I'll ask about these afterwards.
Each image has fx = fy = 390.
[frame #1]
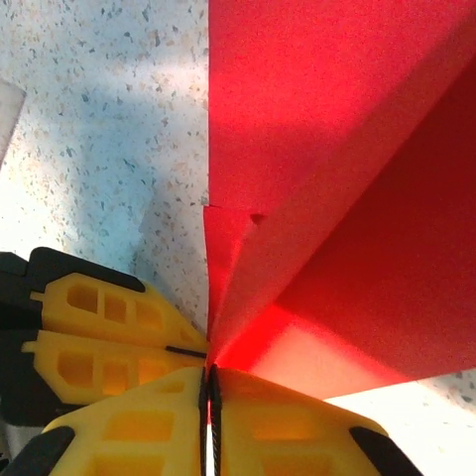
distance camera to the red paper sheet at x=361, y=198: 8.8 centimeters
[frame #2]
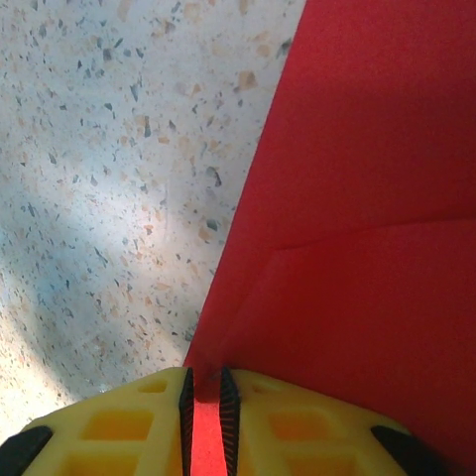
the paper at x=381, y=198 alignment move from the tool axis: right 2.6 centimeters, then up 5.2 centimeters
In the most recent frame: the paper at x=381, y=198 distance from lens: 5.9 centimeters
